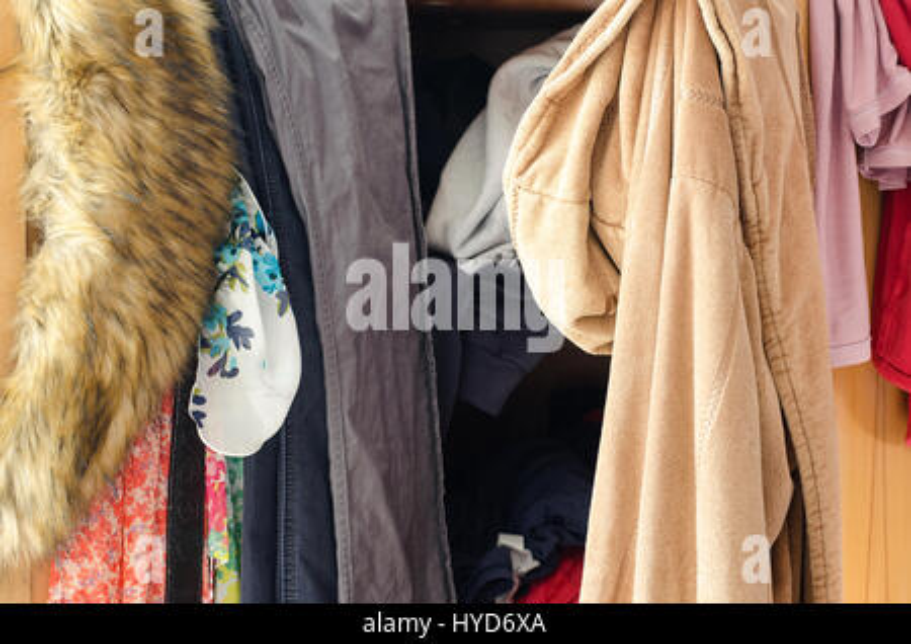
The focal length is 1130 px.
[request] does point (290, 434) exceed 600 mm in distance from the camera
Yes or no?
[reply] Yes
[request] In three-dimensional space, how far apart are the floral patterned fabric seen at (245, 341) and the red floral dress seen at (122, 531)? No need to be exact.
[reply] The actual distance between the floral patterned fabric seen at (245, 341) and the red floral dress seen at (122, 531) is close to 230 mm.
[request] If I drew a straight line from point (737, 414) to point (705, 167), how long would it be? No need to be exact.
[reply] A string stretched from point (737, 414) to point (705, 167) would measure 217 mm.
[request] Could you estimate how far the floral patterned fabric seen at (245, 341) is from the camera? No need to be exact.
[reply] Measured from the camera, the floral patterned fabric seen at (245, 341) is 1098 mm away.
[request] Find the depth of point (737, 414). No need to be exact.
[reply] In camera coordinates, point (737, 414) has a depth of 969 mm.
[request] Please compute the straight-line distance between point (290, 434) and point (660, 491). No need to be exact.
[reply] As the crow flies, point (290, 434) to point (660, 491) is 371 mm.
